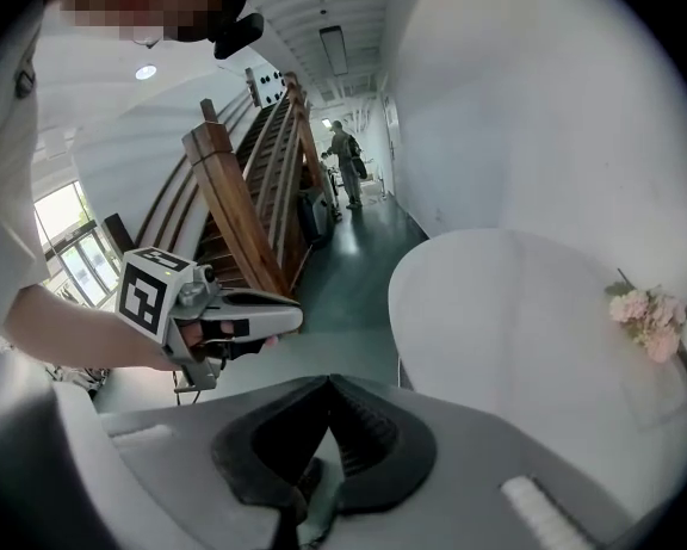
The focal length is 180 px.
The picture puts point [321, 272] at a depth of 1.94 m.
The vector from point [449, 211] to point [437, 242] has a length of 1.15 m.
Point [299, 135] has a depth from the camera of 2.20 m.
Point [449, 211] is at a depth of 1.29 m.
